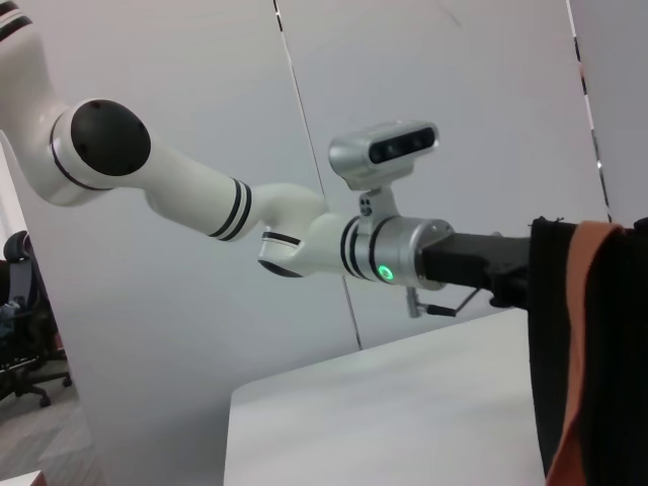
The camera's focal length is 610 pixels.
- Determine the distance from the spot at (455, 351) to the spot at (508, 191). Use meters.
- 0.253 m
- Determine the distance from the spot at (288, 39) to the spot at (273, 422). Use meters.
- 0.496 m
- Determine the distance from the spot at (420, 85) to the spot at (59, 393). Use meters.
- 3.065 m
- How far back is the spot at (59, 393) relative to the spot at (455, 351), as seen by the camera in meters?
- 2.487 m
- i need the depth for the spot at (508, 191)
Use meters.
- 0.891 m
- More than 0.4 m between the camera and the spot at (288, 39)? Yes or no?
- Yes
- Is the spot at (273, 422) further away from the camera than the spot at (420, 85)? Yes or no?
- No
